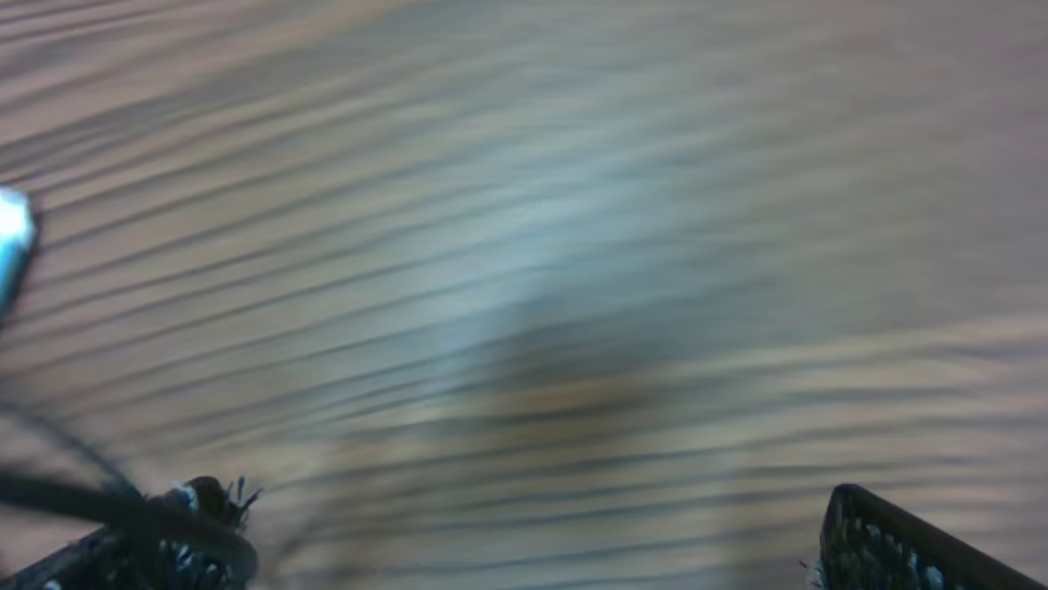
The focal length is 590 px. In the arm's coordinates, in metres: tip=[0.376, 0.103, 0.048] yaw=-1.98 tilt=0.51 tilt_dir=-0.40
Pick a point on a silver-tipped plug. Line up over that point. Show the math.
Silver-tipped plug: at (4, 236)
Spot straight below the gripper: (538, 449)
Offset right in the picture ≈ -0.144 m
Offset up in the picture ≈ 0.054 m
Picture right, in the arm's axes = (cos(yaw), sin(yaw)) = (cos(-1.98), sin(-1.98)) = (-0.398, -0.917)
Picture up, in the arm's axes = (-sin(yaw), cos(yaw)) = (0.917, -0.398)
Move = offset right · picture right + offset up · picture up = -0.144 · (-0.398, -0.917) + 0.054 · (0.917, -0.398) = (0.107, 0.111) m
New position = tip + move = (0.376, 0.103) + (0.107, 0.111) = (0.483, 0.214) m
Length of the move = √(0.107² + 0.111²) = 0.154 m
Already lined up (within 0.02 m)? 0.154 ≥ 0.02, so no
